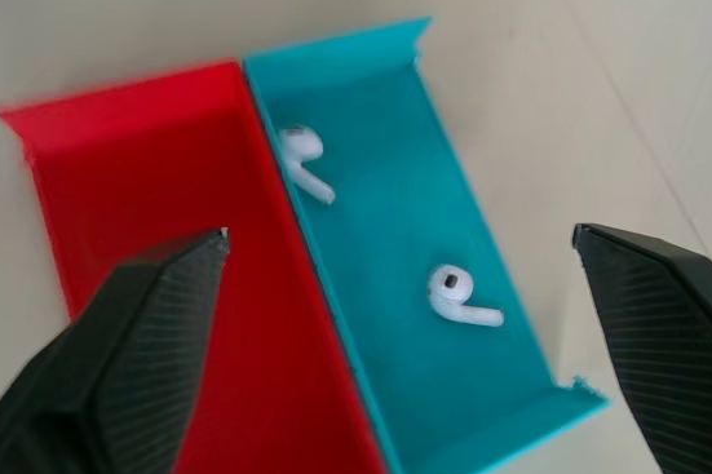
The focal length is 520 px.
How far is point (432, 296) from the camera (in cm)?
24.3
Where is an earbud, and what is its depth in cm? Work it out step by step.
Pixel: (450, 284)
Opposite edges: (434, 271), (479, 325)
Apparent size = √((479 - 434)² + (325 - 271)²) = 70 px
Actual size ≈ 3.3 cm
Distance = focal length × actual size / apparent size = 520 × 3.3 / 70 = 24.5 cm
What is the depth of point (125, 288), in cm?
7.1
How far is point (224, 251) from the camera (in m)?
0.102
